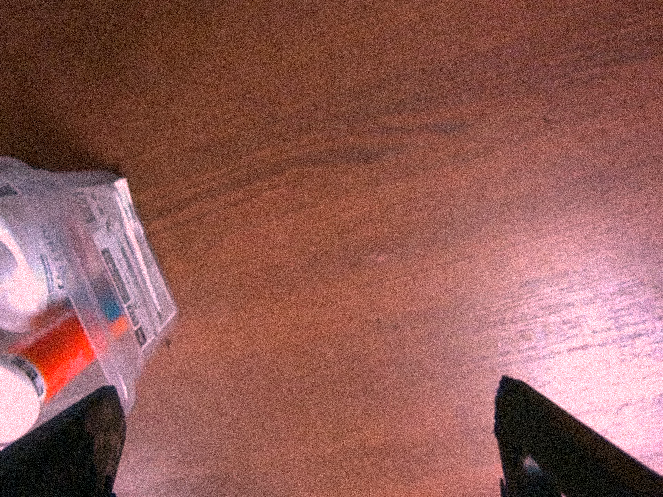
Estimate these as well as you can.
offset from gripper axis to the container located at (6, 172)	Left 11.9 centimetres, up 2.3 centimetres.
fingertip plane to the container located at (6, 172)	10.8 centimetres.
